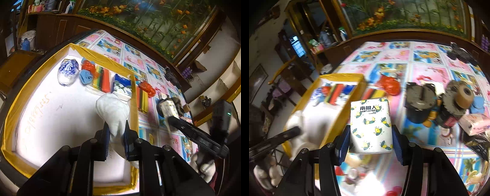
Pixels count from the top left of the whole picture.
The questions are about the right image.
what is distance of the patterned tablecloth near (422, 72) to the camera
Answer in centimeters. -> 25.5 cm
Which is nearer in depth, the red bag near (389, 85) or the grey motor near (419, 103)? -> The grey motor
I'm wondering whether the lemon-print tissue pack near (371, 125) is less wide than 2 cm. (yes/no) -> No
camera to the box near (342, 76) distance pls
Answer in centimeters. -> 30.6 cm
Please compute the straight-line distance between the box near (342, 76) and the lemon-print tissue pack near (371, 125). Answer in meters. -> 0.251 m
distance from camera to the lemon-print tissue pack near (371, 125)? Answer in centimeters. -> 10.8 cm
